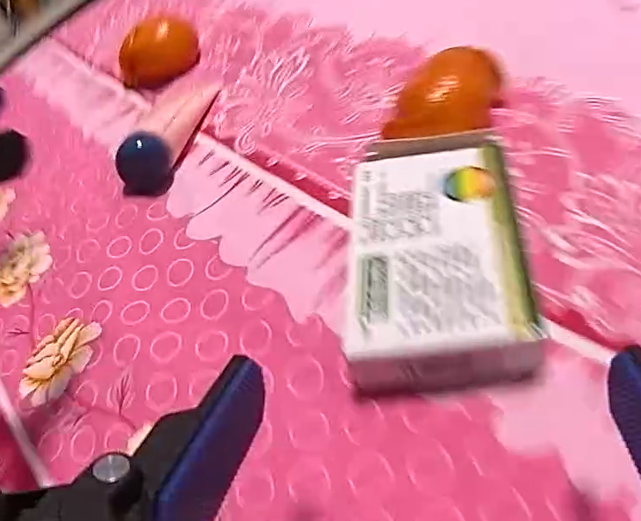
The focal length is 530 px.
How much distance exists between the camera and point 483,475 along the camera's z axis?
151mm

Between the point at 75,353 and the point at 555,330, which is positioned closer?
the point at 555,330

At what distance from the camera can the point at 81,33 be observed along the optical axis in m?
0.473

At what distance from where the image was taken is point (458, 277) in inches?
6.79

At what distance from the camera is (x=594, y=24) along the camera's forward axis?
0.274 m

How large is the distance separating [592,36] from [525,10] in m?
0.053

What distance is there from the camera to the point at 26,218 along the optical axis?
0.997 ft

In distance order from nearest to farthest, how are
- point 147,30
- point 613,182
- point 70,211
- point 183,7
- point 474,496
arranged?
point 474,496, point 613,182, point 70,211, point 147,30, point 183,7

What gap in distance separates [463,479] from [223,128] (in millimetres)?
234

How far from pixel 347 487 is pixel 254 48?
29.6 centimetres

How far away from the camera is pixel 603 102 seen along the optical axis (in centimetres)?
23.2

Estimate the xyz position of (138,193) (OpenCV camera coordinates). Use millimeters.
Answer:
(-105, -35, 287)

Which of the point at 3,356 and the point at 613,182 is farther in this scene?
the point at 3,356

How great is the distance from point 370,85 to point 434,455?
0.209 m

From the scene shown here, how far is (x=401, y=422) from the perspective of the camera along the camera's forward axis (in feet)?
0.562

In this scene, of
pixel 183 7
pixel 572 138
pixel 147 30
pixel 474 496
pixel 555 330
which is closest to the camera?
pixel 474 496

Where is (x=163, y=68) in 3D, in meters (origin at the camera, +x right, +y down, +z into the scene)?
(-0.119, -0.134, 0.355)

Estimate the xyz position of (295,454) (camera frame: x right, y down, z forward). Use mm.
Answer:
(-11, 67, 175)

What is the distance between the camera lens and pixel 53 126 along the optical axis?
36.6cm

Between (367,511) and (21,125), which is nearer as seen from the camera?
(367,511)

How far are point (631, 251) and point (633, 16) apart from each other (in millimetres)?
195

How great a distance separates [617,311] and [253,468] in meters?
0.142

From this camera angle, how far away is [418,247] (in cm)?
18.6
